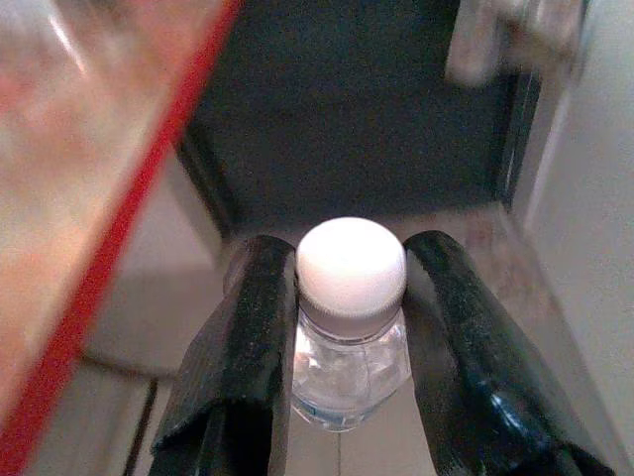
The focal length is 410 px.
(1) From the camera, how far is the point at (397, 139) in centimeters?
Solution: 91.4 cm.
(2) From the camera, how far is the small bottle seen at (348, 343) in centimeters?
Solution: 9.7 cm.
(3) From the camera, how far is the point at (448, 351) in centimeters?
Solution: 6.4 cm.
(4) From the camera, how far is the point at (28, 268) in centimeters?
Solution: 20.5 cm.
(5) From the camera, how far is the point at (11, 171) in centimeters?
Solution: 28.0 cm.
